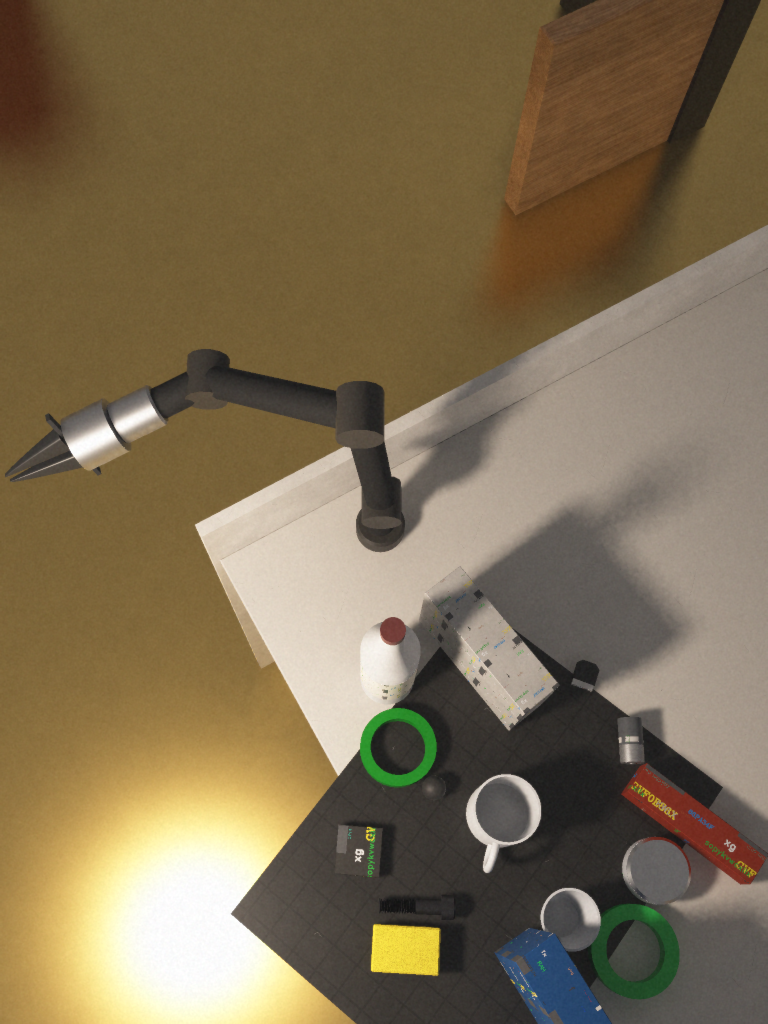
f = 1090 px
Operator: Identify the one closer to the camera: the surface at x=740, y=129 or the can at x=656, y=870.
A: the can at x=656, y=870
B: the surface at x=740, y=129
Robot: A: the can at x=656, y=870
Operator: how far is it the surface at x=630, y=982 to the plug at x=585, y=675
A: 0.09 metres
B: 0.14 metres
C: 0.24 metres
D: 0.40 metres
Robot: D: 0.40 metres
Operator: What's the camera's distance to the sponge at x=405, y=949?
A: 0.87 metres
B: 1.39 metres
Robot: B: 1.39 metres
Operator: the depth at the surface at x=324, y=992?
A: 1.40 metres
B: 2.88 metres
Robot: A: 1.40 metres
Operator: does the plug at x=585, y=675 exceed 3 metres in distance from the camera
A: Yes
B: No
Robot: B: No
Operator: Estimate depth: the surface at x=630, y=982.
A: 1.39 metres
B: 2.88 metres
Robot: A: 1.39 metres
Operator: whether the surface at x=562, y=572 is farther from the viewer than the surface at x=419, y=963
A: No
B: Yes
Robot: B: Yes
